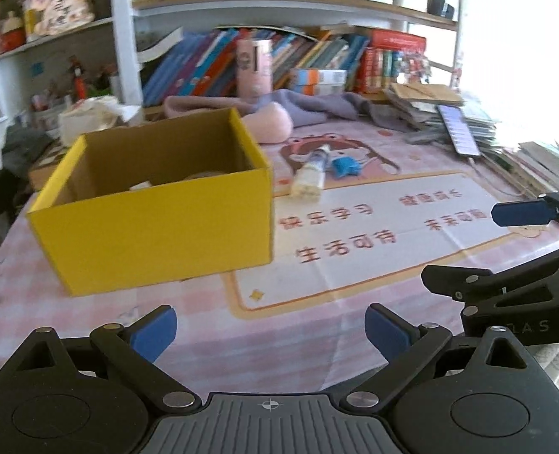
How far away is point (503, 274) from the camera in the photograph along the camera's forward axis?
117 mm

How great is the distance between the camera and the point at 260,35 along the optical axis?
0.704 meters

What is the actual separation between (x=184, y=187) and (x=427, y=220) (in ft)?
1.111

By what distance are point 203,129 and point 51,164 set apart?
0.321 meters

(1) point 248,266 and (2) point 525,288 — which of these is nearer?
(2) point 525,288

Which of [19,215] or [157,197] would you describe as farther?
[19,215]

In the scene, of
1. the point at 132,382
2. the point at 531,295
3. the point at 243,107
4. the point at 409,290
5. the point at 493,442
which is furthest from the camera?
the point at 243,107

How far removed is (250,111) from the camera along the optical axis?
637 mm

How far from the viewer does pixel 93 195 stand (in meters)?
0.415

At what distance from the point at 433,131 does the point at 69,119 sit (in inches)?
31.09

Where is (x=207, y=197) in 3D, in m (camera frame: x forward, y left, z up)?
(0.271, 0.063, 0.026)

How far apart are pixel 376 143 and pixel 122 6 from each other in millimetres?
645

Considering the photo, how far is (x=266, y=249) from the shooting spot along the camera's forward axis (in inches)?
13.08

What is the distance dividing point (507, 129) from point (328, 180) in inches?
37.35

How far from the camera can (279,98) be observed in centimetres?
66.6

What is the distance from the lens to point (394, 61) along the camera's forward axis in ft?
2.872

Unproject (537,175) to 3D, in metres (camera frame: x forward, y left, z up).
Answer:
(0.490, -0.549, 0.113)

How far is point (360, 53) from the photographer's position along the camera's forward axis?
31.26 inches

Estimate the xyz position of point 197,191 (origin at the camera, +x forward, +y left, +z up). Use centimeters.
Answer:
(26.4, 7.1, 3.1)

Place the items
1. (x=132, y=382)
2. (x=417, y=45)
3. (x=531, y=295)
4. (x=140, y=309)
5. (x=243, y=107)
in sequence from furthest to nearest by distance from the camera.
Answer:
(x=417, y=45), (x=243, y=107), (x=140, y=309), (x=531, y=295), (x=132, y=382)

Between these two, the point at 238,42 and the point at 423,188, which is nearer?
the point at 423,188

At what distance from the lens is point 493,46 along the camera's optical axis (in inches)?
41.57

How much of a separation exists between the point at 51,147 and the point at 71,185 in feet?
1.124
